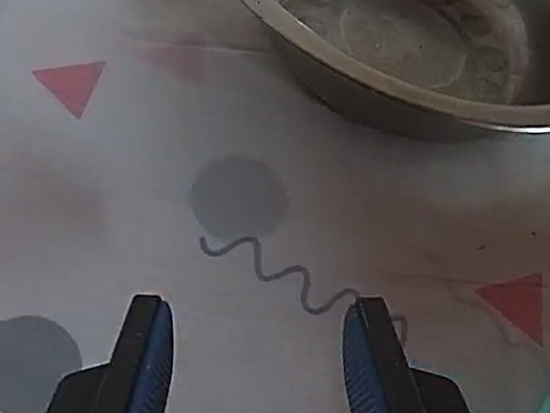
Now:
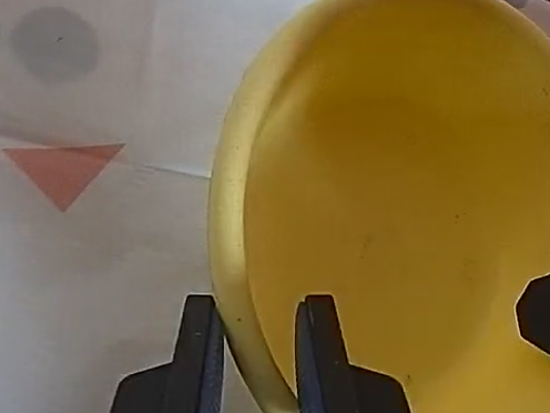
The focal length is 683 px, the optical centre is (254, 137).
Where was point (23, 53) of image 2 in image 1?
[363, 15]
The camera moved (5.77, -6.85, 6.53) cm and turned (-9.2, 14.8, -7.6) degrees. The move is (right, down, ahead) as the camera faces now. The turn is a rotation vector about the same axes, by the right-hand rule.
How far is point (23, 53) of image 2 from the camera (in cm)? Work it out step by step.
Match in image 1: (363, 15)
Lens distortion: too large to triangulate
Estimated depth ≈ 21.2 cm
